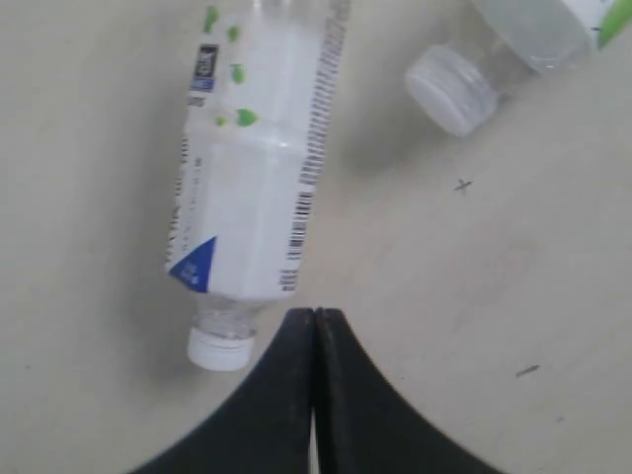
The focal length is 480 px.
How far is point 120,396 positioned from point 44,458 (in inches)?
2.25

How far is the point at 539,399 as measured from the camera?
0.266m

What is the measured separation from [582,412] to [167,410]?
22.6 centimetres

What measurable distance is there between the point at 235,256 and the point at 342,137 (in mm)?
93

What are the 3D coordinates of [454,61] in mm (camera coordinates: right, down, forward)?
(60, -66, 209)

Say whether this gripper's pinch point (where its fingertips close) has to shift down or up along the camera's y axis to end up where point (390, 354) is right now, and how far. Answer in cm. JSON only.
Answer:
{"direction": "down", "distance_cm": 4.4}

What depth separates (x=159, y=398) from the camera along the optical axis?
0.270m

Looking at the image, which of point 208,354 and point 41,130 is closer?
point 208,354

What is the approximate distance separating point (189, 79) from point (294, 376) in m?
0.208

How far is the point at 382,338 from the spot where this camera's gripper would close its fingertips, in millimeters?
153

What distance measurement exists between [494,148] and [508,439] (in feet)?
0.519

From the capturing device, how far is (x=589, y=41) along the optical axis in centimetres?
19.7

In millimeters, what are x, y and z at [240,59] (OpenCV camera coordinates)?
(-29, -61, 192)

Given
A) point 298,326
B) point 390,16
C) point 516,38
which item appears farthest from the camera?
point 390,16

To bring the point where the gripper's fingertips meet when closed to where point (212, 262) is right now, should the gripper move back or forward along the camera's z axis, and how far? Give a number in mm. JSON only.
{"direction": "forward", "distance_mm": 81}

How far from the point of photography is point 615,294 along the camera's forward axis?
260 millimetres

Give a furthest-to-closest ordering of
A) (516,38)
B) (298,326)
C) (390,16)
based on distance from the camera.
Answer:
(390,16) > (516,38) > (298,326)

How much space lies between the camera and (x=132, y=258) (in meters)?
0.264

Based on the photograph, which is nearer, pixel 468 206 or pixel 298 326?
pixel 298 326

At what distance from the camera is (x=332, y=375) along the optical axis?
0.282ft

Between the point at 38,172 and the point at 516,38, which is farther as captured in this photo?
the point at 38,172

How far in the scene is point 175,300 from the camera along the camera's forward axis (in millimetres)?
265

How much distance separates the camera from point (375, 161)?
0.257 metres

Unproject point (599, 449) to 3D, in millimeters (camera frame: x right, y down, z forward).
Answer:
(156, 128, 267)

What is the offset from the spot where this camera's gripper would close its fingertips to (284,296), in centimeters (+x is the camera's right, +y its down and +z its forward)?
(-1.5, 0.5, 9.7)

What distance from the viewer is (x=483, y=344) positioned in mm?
264

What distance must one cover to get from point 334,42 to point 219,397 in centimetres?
19.4
